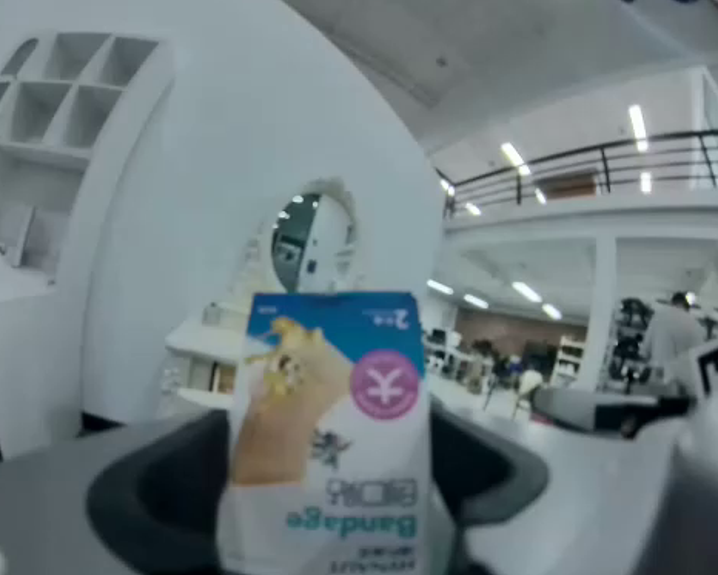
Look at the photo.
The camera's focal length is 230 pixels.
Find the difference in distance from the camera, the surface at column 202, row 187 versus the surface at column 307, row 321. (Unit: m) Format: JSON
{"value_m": 0.759}
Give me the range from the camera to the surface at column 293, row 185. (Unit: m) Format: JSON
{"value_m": 1.065}
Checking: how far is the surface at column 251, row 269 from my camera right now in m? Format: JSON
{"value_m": 0.965}
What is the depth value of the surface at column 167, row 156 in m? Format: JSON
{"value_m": 0.758}
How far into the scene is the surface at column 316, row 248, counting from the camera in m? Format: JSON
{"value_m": 1.152}
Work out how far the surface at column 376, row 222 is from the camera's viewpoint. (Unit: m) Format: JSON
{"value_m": 1.322}
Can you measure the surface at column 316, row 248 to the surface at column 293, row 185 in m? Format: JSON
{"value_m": 0.337}
